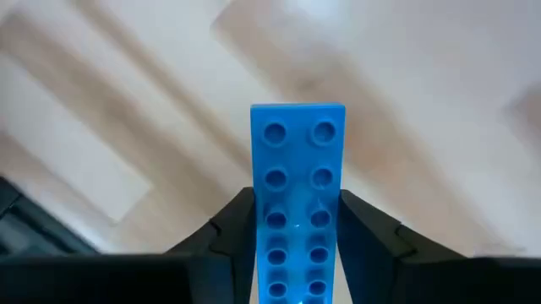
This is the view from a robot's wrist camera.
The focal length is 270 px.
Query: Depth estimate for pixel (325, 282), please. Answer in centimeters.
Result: It's 10 cm away.
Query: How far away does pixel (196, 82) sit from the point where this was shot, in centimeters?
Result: Estimated at 15 cm.
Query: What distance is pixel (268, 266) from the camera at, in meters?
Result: Looks like 0.10 m.
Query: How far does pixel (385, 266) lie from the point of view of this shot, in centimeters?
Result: Roughly 6 cm from the viewpoint.
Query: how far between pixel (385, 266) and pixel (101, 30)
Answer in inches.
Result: The distance is about 7 in.
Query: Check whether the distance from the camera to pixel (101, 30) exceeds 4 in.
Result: yes
